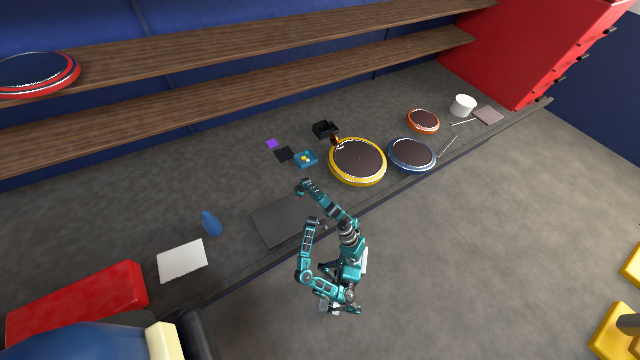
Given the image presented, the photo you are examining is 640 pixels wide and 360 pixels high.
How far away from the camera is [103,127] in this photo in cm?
153.0

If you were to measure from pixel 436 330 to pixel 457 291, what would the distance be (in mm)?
498

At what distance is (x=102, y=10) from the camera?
1.308 m

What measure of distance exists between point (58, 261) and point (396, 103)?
3185 millimetres

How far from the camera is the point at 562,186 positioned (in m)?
3.635

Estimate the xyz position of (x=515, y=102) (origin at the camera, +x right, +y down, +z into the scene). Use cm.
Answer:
(235.6, -93.4, 286.4)

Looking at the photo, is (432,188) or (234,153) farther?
(432,188)

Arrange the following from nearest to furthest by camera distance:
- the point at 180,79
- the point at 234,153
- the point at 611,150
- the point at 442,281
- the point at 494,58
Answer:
the point at 180,79, the point at 234,153, the point at 442,281, the point at 494,58, the point at 611,150

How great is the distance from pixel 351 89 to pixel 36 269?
118.89 inches

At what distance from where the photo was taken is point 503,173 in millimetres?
3661

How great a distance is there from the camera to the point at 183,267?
5.030ft

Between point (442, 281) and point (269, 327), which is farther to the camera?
point (442, 281)

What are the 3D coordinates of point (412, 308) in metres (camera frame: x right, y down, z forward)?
(0.949, 1.318, 2.437)

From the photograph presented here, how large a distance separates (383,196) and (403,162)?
0.396 meters

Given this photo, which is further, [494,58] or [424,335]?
[494,58]

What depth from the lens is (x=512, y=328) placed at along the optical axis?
2429 millimetres

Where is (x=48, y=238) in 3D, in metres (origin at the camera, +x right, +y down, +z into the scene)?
(-1.784, 0.384, 1.561)

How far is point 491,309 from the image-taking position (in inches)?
98.91

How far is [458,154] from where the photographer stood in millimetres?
2380

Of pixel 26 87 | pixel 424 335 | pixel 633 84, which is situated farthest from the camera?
pixel 633 84

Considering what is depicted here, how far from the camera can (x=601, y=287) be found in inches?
109.41

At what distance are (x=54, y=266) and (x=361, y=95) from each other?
116.23 inches

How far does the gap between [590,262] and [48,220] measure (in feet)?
17.820
